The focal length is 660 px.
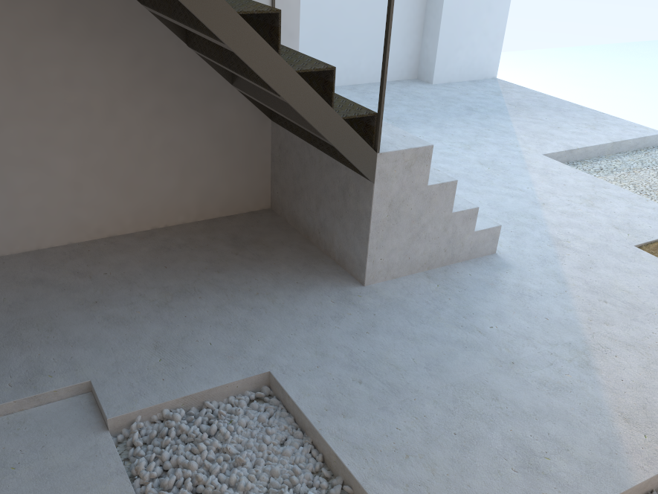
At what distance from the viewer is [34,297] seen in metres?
3.25

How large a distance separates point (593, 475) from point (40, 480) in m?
2.01

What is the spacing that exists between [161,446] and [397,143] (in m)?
1.83

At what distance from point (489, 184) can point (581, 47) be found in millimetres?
11408

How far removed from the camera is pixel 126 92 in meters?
3.62

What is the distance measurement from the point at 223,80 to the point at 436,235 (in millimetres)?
1510

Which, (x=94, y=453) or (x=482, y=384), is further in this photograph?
(x=482, y=384)

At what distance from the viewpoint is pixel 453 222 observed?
3670mm

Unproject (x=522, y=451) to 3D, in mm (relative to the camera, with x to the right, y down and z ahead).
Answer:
(738, 777, 2456)

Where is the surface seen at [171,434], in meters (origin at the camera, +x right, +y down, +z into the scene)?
(-0.62, 0.73, 2.49)

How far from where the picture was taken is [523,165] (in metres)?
5.41

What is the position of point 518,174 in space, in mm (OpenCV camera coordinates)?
(1468, -554, 5218)

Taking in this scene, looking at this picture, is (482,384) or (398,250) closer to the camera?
(482,384)

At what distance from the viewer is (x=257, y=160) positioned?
165 inches

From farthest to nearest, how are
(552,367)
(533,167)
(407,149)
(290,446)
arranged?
(533,167)
(407,149)
(552,367)
(290,446)

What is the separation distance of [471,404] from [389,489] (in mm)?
618

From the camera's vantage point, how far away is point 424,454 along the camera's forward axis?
2407 mm

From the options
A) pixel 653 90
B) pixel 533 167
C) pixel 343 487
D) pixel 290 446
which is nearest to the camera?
pixel 343 487

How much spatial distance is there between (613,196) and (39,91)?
387cm

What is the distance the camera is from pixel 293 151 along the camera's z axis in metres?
3.95

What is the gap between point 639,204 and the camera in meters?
4.79

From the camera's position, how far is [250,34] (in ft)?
8.67

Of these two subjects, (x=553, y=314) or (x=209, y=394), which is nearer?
(x=209, y=394)
